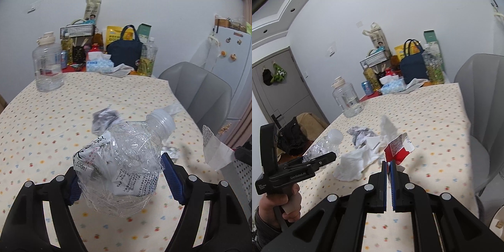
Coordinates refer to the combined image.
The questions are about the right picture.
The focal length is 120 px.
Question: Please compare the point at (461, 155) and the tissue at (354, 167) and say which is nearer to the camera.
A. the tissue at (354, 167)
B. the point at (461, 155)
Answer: B.

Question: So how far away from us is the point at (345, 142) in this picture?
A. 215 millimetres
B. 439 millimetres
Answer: B.

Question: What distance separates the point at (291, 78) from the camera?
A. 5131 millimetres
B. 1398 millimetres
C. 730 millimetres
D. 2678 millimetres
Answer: B.

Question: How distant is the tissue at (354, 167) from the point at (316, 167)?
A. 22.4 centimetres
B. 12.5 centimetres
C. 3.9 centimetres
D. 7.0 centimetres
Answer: B.

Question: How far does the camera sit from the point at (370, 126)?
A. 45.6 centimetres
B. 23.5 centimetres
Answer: A.

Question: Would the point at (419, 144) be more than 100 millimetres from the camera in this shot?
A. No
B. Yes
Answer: B.

